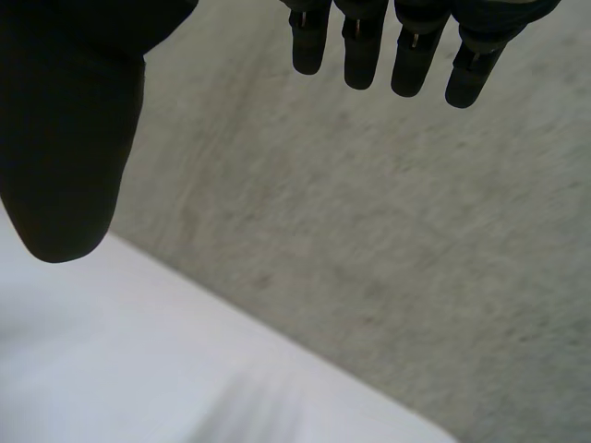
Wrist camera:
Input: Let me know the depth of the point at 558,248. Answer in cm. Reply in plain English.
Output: Looking through the camera, the point at 558,248 is about 58.0 centimeters away.
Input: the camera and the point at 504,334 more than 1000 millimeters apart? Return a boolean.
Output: False
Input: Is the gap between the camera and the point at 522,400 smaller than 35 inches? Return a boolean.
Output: True
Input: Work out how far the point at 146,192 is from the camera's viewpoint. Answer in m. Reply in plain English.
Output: Relative to the camera, the point at 146,192 sits at a depth of 0.710 meters.
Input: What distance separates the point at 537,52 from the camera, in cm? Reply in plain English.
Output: The point at 537,52 is at a depth of 56.5 centimeters.
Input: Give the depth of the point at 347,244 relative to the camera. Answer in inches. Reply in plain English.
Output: The camera is separated from the point at 347,244 by 25.4 inches.
